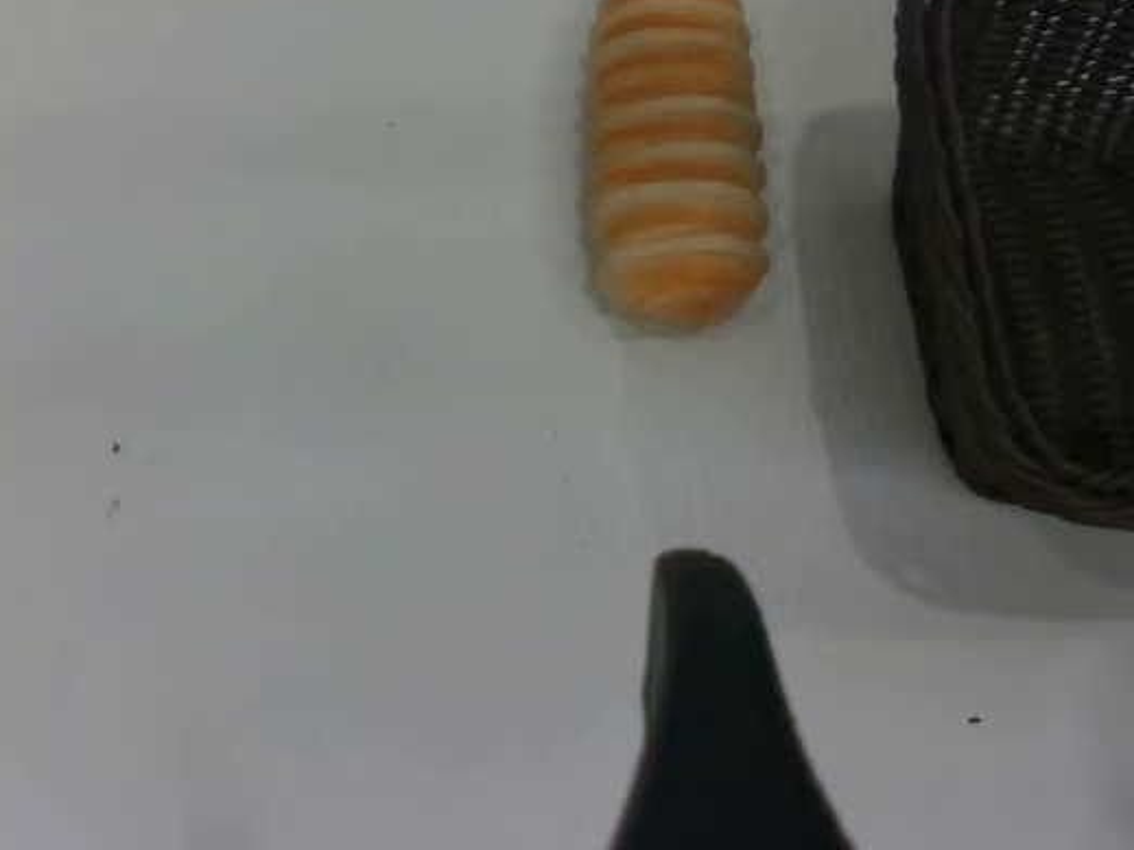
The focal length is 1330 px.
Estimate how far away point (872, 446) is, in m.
0.474
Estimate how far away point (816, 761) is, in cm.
42.9
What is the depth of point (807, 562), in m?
0.456
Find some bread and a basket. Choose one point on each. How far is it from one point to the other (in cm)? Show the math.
Bread: pixel (676, 178), depth ~ 47.5 cm
Basket: pixel (1014, 31), depth ~ 45.7 cm
Gap across the image ~ 12.0 cm
Depth gap = 47.5 - 45.7 = 1.8 cm
Distance = sqrt(gap across the image**2 + depth gap**2) = sqrt(12.0**2 + 1.8**2) = 12.1 cm
